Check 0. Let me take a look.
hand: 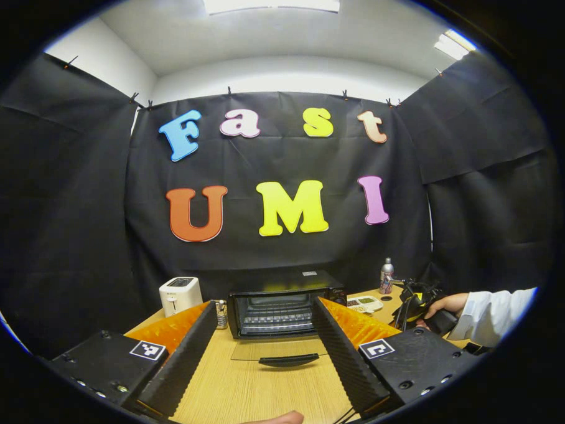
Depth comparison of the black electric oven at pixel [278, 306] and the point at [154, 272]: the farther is the point at [154, 272].
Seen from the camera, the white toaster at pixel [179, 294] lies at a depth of 53 cm.
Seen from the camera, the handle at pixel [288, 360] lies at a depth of 32 cm.
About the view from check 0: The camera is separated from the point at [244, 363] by 35 cm.
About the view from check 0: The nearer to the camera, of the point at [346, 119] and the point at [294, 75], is the point at [346, 119].
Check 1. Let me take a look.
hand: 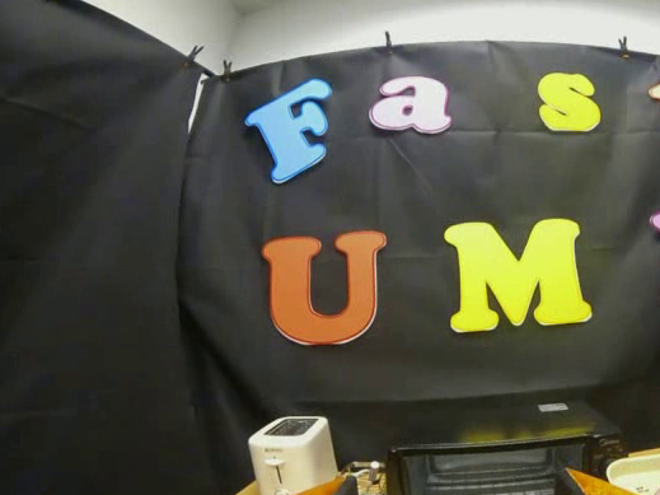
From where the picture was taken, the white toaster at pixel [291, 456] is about 59 cm away.
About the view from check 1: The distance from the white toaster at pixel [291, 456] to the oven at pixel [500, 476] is 36 cm.
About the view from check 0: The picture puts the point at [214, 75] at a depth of 128 cm.
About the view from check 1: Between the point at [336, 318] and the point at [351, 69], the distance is 83 cm.
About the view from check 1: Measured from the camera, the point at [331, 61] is 116 cm away.
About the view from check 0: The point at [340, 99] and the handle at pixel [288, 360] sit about 151 cm from each other.
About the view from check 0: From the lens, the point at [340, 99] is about 111 cm away.
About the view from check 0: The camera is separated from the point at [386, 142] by 103 cm.
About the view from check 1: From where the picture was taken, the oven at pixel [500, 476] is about 53 cm away.
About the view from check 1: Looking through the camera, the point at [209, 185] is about 106 cm away.
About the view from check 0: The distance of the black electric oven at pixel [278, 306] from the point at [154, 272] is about 64 cm.
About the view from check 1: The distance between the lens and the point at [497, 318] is 83 cm.
